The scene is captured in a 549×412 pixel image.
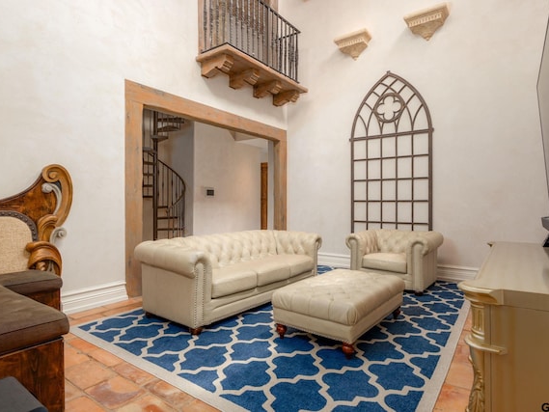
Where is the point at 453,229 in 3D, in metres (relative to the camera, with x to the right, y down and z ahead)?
(2.30, 0.30, 4.08)

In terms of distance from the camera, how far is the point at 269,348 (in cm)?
222

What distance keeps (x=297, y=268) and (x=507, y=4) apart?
12.9 ft

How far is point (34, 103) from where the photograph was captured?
2.75 metres

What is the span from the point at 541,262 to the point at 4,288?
112 inches

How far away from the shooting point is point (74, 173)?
2998 mm

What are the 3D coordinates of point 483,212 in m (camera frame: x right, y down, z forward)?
(2.56, 0.08, 3.89)

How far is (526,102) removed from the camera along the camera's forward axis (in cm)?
364

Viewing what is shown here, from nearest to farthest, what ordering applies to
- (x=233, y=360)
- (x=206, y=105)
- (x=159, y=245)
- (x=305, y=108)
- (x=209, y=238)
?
(x=233, y=360) → (x=159, y=245) → (x=209, y=238) → (x=206, y=105) → (x=305, y=108)

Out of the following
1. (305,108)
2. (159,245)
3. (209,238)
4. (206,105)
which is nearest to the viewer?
(159,245)

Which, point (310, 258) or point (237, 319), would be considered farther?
point (310, 258)

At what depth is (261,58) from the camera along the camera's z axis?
16.8 feet

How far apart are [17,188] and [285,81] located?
3.56 m

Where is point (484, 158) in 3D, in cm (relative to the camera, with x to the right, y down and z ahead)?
(257, -58, 388)

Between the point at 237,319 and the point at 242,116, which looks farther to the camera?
the point at 242,116

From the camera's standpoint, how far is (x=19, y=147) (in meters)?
2.68

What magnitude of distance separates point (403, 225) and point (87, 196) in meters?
3.83

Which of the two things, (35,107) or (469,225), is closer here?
(35,107)

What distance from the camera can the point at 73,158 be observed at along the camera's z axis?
2990mm

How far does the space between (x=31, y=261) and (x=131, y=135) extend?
1548mm

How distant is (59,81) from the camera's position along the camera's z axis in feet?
9.47

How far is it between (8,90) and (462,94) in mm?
4732

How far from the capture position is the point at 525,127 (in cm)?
364
